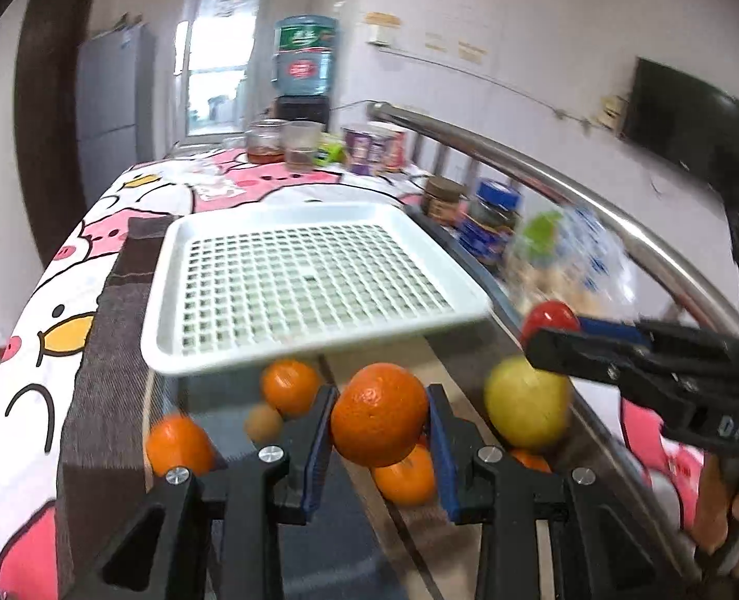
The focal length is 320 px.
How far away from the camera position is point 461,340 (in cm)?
30.3

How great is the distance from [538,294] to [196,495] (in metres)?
0.36

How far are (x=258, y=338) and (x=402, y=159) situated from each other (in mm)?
685

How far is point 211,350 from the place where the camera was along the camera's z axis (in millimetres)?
236

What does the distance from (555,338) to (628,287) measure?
0.914 feet

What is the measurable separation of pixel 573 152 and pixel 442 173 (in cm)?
109.6

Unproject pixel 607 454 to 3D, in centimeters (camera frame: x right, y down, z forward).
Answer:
(21.8, 14.1, 20.7)

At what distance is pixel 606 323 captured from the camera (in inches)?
4.85

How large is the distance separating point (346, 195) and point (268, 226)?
0.21 meters

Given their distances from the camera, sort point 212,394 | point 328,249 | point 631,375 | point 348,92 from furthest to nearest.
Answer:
point 348,92 → point 328,249 → point 212,394 → point 631,375

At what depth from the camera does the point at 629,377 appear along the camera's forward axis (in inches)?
3.27

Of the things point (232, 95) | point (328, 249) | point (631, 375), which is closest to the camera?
point (631, 375)

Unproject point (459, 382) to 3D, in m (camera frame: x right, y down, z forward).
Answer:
(0.077, 0.071, 0.260)

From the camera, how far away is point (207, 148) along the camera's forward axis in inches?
93.16

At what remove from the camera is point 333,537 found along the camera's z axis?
149mm

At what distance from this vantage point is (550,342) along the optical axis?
0.11m

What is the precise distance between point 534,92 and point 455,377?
1695 millimetres

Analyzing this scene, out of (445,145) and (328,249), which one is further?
(445,145)

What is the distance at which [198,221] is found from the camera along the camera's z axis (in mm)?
357

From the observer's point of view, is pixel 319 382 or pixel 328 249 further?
pixel 328 249

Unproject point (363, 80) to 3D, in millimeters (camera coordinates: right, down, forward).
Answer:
(-31, -869, 1044)

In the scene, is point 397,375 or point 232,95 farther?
point 232,95

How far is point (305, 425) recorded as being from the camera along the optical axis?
0.09 meters
